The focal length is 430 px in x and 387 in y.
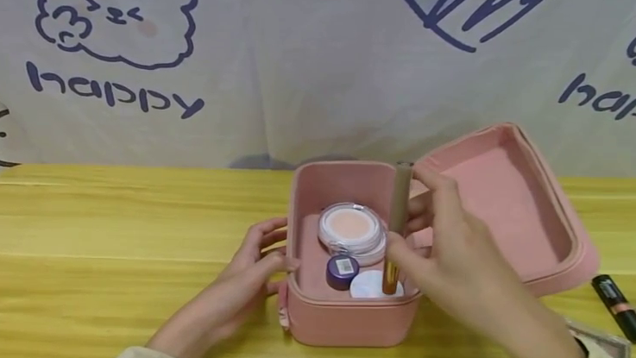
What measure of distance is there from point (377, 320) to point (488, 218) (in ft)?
0.491

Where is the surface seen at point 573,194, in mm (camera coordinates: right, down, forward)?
(355, 24, 616)

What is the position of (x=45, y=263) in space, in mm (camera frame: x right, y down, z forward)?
(-318, 110, 489)

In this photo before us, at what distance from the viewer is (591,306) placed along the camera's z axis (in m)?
0.472

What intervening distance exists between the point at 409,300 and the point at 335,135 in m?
0.282

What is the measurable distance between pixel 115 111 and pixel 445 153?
1.353ft

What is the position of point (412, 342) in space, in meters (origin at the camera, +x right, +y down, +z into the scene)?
(0.091, 0.177, 0.417)

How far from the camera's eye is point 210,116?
558 millimetres

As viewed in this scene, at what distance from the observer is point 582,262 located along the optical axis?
0.313 metres

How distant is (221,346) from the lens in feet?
1.378

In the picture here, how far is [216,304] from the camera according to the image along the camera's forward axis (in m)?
0.355

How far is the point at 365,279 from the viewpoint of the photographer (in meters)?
0.450

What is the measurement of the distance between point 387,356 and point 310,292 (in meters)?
0.105

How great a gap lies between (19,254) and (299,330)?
13.98 inches

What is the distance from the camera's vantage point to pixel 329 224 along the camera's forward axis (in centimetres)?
49.9

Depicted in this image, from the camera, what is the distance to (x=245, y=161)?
62.3cm

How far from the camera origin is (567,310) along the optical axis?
0.469 meters

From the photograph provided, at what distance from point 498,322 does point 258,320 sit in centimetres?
25.5
